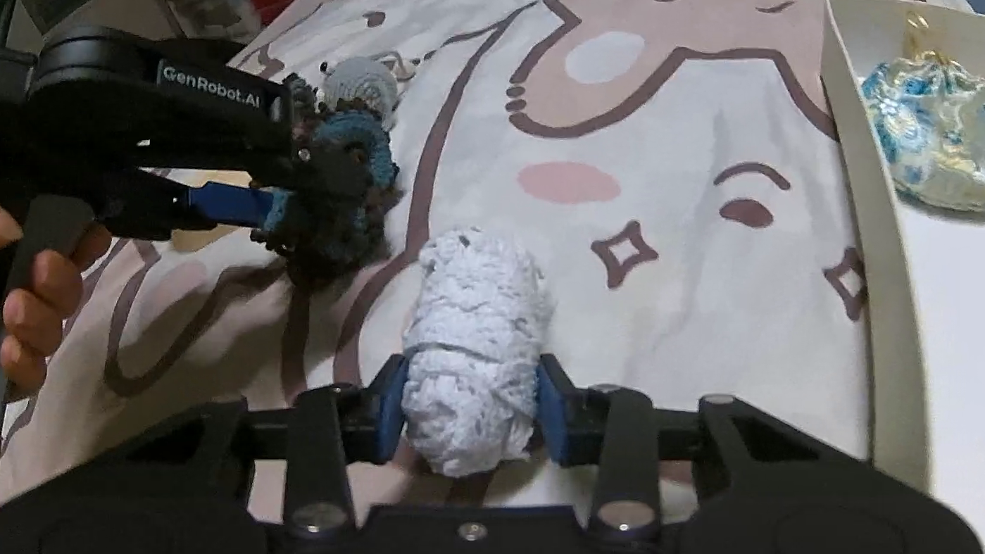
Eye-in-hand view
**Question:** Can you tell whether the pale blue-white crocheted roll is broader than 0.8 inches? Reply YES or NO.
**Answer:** YES.

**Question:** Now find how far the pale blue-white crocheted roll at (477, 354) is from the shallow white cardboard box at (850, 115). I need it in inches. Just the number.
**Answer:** 7.4

